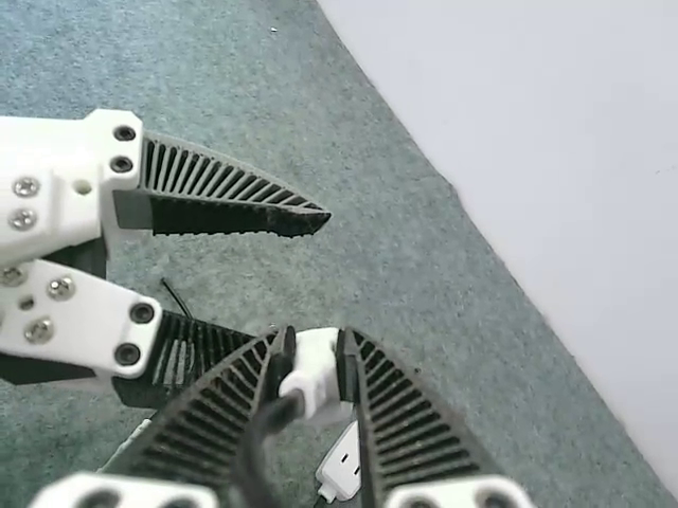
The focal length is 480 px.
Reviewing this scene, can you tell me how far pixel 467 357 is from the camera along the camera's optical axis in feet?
1.494

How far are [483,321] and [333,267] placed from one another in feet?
0.550

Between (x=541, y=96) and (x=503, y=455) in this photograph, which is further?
(x=541, y=96)

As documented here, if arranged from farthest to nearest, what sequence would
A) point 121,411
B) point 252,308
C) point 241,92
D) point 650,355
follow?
point 241,92 > point 650,355 > point 252,308 > point 121,411

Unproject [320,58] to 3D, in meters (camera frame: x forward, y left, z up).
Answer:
(0.641, 0.038, 0.263)

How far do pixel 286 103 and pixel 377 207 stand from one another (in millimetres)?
169

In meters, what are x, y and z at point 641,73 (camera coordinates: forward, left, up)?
(0.406, -0.248, 0.154)

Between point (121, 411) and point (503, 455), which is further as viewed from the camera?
point (503, 455)

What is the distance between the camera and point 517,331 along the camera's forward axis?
502 millimetres

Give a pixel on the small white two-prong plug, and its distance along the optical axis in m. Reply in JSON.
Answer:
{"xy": [309, 382], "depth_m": 0.121}

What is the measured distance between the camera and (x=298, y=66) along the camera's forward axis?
0.611m

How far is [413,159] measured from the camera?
0.598 m

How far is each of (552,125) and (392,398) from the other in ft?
1.473

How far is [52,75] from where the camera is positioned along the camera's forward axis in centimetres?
44.7

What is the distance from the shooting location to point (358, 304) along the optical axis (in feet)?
1.438

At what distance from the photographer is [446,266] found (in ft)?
1.688

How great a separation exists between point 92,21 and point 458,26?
1.299ft

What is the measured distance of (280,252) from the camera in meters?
0.435
